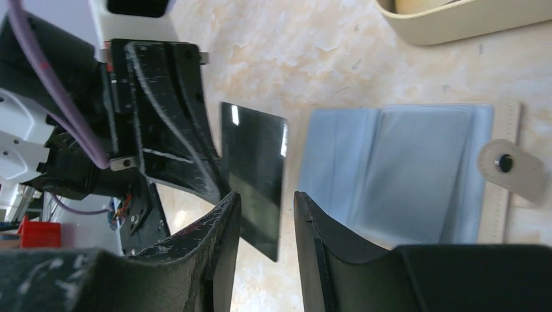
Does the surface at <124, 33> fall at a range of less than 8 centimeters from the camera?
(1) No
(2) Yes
(1)
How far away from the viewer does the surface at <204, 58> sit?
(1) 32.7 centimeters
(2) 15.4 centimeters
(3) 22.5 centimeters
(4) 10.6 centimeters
(3)
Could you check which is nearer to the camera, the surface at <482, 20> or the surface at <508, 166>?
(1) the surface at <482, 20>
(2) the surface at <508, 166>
(2)
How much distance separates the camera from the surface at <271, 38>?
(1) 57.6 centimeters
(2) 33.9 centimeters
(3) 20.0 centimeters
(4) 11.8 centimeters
(2)
